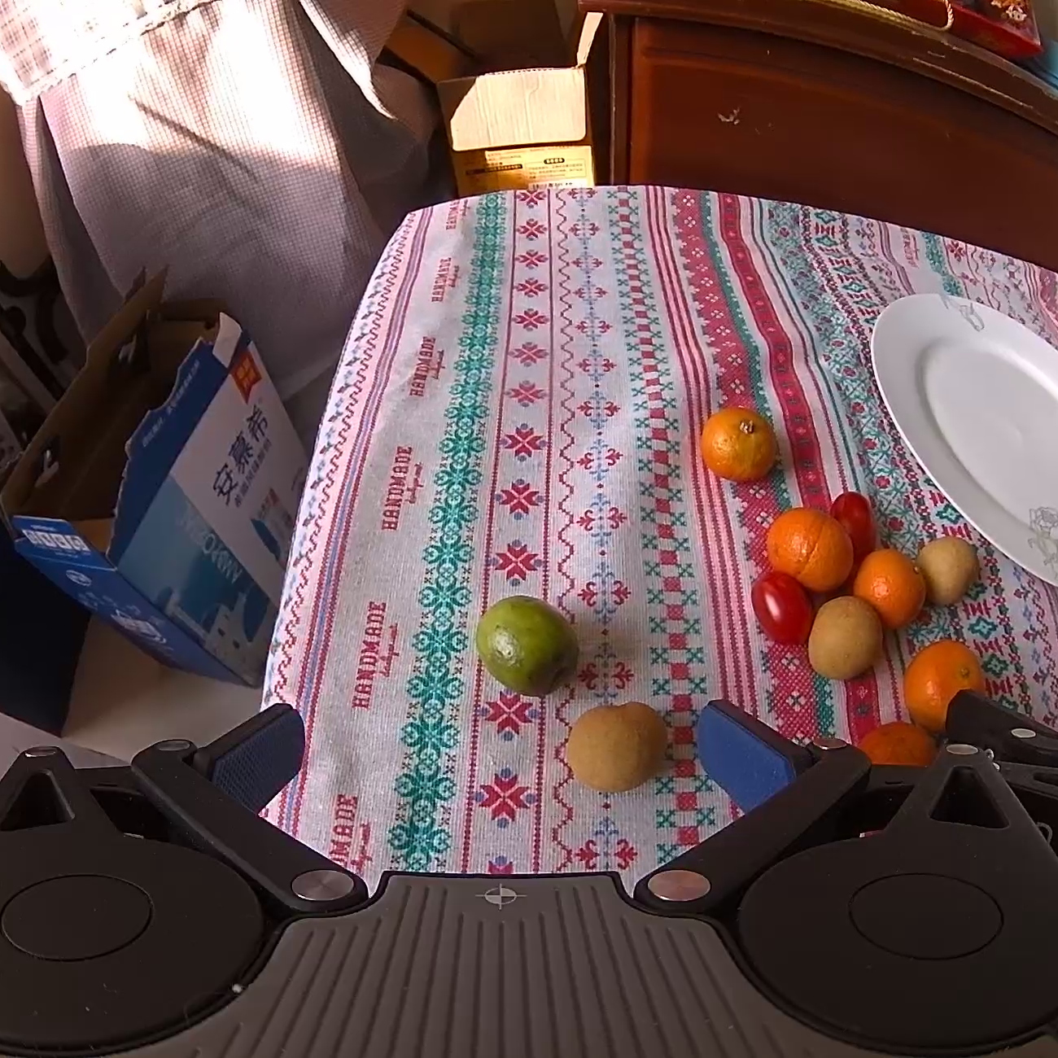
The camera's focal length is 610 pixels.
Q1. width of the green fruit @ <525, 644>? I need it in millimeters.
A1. 33 mm

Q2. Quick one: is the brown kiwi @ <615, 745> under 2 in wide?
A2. Yes

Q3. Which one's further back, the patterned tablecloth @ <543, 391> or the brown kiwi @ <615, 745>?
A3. The patterned tablecloth

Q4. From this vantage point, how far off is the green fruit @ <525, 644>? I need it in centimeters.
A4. 17.9 cm

